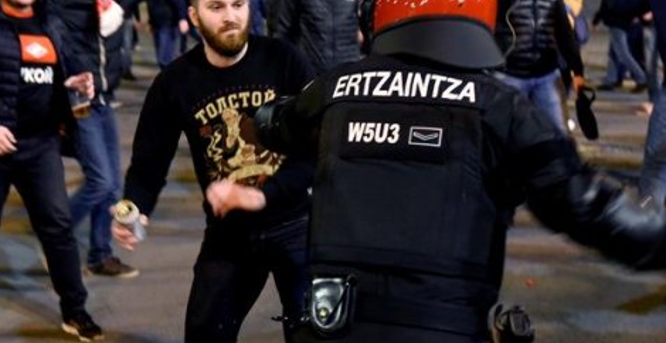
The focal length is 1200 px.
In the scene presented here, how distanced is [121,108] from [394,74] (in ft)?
37.3

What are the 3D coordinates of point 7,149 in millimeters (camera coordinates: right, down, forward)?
(-1468, -100, 5482)

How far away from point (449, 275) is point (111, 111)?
15.0 feet

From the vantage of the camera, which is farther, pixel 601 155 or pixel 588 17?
pixel 588 17

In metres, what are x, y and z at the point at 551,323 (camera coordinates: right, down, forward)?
(1.03, 0.72, 5.63)

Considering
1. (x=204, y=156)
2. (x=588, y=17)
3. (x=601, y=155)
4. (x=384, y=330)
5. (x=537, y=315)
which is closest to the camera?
(x=384, y=330)

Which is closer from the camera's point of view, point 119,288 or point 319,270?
point 319,270

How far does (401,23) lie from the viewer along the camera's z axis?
8.60 feet

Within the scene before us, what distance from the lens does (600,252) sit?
2.62 metres

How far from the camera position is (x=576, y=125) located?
11.1 m

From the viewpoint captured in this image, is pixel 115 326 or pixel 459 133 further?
pixel 115 326

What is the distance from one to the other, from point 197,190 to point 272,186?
5.37m

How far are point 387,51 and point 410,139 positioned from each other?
23 cm

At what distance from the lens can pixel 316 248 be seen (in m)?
2.63

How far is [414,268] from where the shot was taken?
250 centimetres

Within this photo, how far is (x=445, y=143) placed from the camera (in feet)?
8.22

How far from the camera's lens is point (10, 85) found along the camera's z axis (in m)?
5.65

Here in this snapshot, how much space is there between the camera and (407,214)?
8.23 ft

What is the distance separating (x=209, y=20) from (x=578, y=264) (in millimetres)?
3200

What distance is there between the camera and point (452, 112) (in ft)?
8.26

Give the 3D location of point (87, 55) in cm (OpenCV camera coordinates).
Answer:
(-135, -64, 667)

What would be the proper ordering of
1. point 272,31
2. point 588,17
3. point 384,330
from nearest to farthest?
1. point 384,330
2. point 272,31
3. point 588,17

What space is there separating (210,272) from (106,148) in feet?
9.46
